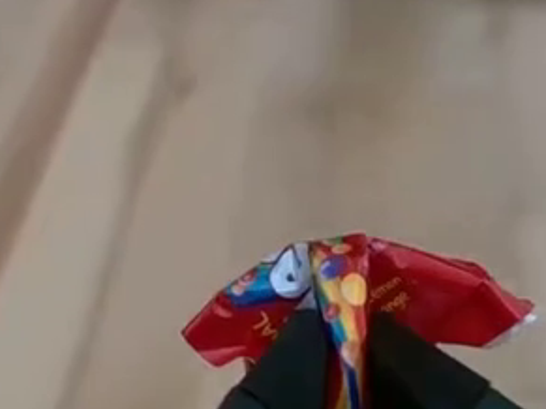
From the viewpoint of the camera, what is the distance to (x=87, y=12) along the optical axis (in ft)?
1.25

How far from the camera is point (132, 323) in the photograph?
9.94 inches

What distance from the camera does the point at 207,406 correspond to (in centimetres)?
23.4

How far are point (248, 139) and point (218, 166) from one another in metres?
0.03

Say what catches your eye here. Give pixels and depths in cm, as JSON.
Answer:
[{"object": "red packet", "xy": [342, 314], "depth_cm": 9.5}]

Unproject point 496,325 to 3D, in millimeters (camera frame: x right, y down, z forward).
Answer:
(40, 22, 106)

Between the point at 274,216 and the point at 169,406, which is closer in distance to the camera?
the point at 169,406

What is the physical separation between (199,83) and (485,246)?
0.589 feet

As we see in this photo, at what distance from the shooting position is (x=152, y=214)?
289 mm

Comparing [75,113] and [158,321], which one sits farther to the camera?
[75,113]

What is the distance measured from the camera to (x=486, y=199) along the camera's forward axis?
1.041 ft

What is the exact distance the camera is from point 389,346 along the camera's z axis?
9.0cm

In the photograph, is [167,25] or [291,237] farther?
[167,25]

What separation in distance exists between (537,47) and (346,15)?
0.13 meters

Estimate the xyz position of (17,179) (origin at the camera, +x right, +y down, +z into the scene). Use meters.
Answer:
(-0.123, -0.012, 0.294)

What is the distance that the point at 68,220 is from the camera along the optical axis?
0.28 m

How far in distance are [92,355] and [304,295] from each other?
0.536 ft

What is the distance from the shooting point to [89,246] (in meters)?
0.27
